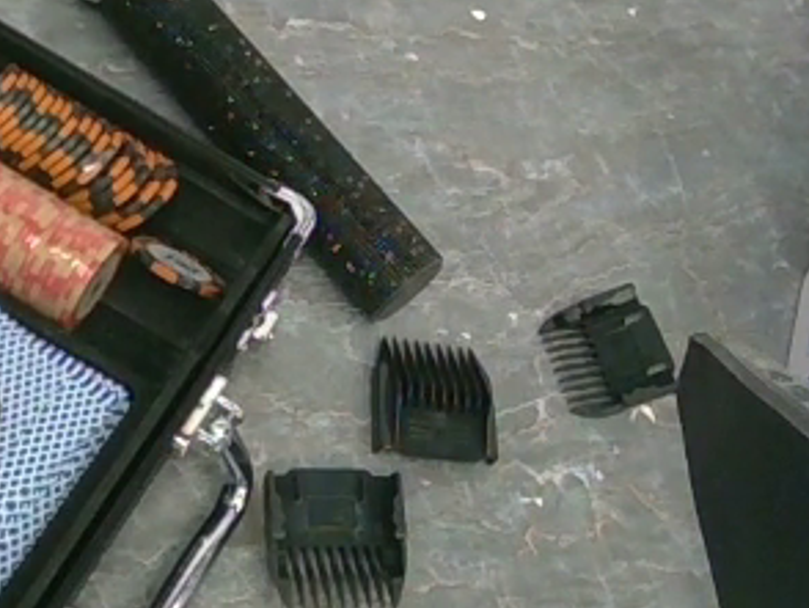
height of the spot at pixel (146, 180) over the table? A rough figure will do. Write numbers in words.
Four centimetres
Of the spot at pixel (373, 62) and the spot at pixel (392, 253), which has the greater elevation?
The spot at pixel (392, 253)
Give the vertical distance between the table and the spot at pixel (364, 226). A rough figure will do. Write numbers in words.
Three centimetres
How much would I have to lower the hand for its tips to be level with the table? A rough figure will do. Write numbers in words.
Twenty-eight centimetres
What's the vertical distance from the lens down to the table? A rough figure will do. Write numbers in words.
Forty centimetres
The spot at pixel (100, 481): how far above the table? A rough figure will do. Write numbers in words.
Three centimetres
